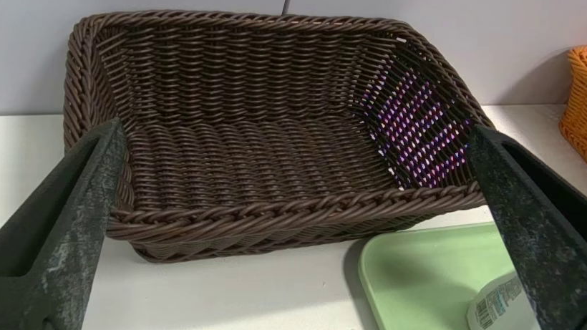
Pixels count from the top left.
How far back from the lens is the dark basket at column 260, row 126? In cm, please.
43.2 centimeters

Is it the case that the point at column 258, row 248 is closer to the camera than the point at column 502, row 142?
no

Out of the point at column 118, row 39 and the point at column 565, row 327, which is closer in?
the point at column 565, row 327

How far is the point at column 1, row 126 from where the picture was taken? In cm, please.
37.3 centimeters

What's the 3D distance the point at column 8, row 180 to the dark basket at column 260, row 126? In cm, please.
21.6 centimeters

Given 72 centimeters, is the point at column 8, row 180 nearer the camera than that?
yes

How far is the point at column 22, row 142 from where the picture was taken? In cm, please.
36.8 centimeters

